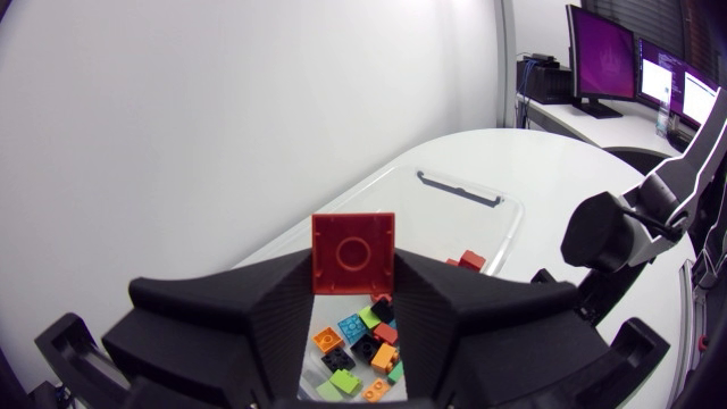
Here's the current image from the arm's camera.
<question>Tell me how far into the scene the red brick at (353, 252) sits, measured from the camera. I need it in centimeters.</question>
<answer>around 9.5 cm</answer>
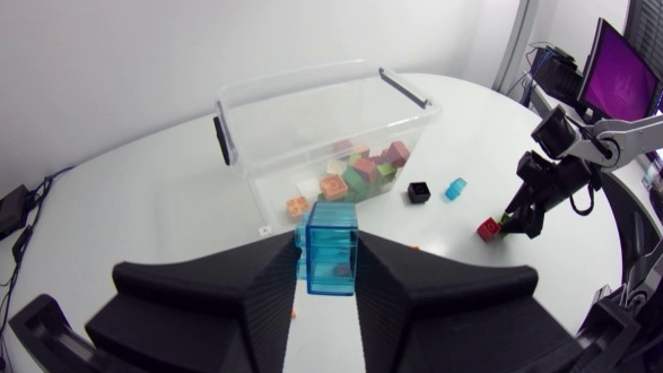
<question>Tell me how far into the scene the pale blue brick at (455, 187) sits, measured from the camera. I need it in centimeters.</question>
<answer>around 42.9 cm</answer>
